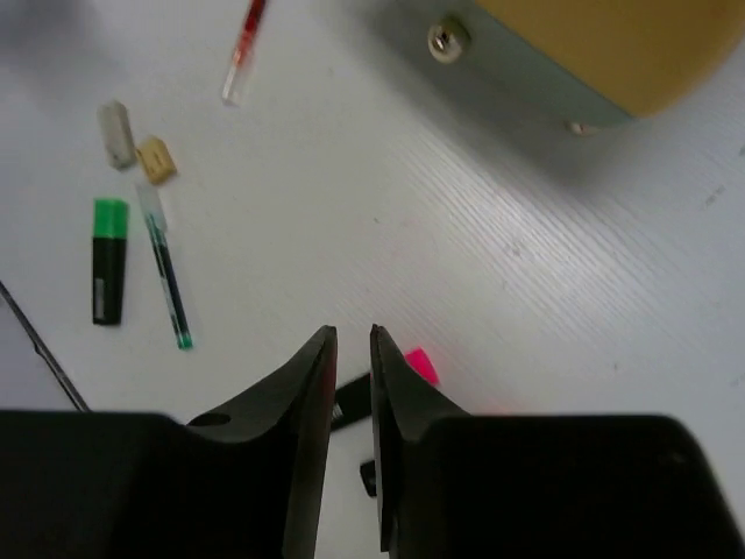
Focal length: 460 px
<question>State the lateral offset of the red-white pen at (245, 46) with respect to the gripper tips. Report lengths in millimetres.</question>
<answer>96 millimetres to the left</answer>
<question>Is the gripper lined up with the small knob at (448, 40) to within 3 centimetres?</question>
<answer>no</answer>
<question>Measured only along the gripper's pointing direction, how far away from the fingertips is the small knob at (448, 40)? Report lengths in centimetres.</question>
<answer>17.9 centimetres</answer>
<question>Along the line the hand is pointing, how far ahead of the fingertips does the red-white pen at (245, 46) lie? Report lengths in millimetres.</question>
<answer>288 millimetres</answer>
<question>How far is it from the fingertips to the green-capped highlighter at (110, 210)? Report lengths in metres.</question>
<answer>0.316 metres</answer>
